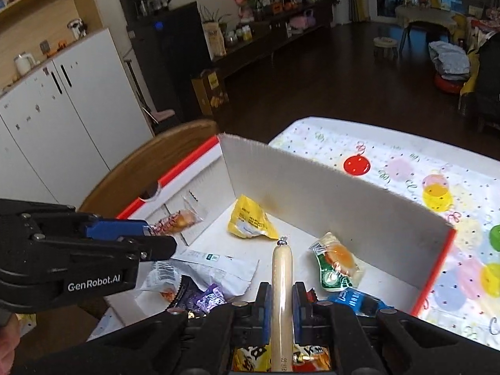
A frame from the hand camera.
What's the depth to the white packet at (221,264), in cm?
~30.0 cm

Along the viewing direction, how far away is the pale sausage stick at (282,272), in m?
~0.145 m

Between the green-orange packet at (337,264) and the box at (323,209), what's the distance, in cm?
~6.0 cm

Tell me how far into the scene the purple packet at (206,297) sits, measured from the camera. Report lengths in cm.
~27.0 cm

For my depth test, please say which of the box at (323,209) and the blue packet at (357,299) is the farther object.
The box

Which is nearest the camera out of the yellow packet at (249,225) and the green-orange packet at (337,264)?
The green-orange packet

